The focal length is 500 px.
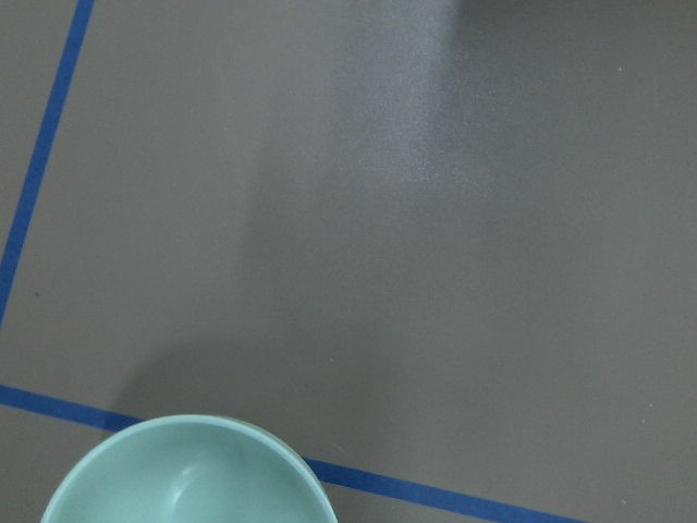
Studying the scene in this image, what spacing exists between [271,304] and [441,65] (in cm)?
16.5

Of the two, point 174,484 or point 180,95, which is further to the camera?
point 180,95

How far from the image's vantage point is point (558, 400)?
0.265 metres

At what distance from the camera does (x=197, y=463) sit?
10.23 inches

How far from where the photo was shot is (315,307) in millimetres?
274

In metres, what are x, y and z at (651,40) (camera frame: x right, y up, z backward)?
(0.171, 0.123, -0.281)

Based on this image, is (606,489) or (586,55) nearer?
(606,489)

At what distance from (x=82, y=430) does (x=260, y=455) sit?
0.102m

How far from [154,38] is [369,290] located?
192 millimetres

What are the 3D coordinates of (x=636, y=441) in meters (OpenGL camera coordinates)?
(0.150, -0.095, -0.262)

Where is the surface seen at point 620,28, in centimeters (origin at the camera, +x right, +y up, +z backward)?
(15.3, 13.0, -28.3)

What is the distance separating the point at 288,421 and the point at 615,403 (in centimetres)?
17.3

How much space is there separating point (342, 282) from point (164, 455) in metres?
0.125

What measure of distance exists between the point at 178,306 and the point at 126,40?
0.520ft

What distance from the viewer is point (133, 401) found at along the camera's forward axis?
27.2 cm

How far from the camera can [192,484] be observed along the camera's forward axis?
262 millimetres

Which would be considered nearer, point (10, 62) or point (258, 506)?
point (258, 506)

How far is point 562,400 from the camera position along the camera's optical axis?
26.5cm

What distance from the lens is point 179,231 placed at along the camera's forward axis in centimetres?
28.1

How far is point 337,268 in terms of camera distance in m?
0.276

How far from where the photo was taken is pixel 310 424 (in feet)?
0.881
